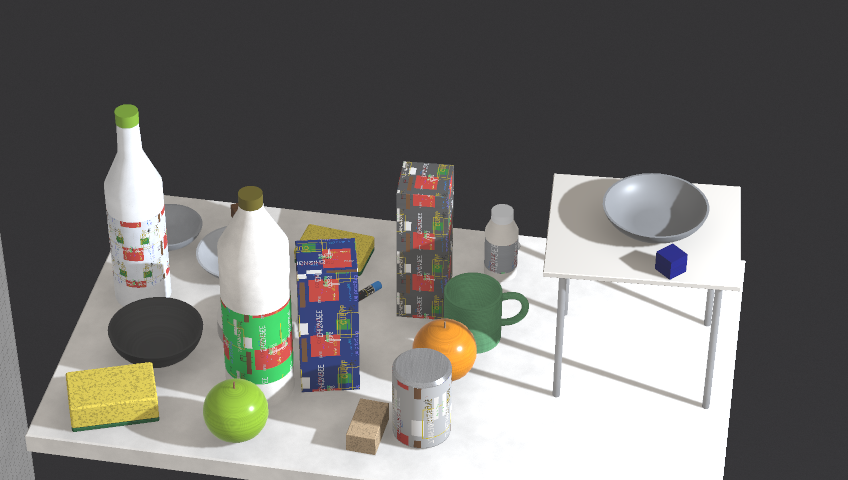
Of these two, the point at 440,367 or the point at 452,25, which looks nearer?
the point at 440,367

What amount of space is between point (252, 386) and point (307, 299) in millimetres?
128

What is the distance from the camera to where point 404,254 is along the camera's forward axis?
9.662ft

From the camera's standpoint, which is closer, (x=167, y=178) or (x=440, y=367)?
(x=440, y=367)

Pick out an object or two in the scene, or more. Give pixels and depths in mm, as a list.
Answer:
- bowl (655,207): 2840 mm
- box (367,426): 2803 mm

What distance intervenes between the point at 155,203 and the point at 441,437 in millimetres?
489

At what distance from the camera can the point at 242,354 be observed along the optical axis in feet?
9.246

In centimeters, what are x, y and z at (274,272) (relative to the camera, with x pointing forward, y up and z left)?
(274.4, -4.0, 18.3)

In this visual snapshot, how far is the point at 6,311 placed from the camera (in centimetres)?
341.0

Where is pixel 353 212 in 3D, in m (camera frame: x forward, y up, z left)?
(4.312, 0.053, 0.135)

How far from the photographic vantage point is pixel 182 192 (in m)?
4.359

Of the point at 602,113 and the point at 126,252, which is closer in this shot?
the point at 126,252

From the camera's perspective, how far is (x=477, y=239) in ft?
10.320

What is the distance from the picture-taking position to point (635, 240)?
9.165 feet

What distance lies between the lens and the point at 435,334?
287.0 cm

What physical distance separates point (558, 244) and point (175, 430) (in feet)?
1.765

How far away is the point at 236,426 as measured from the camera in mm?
2774

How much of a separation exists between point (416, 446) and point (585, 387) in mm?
249
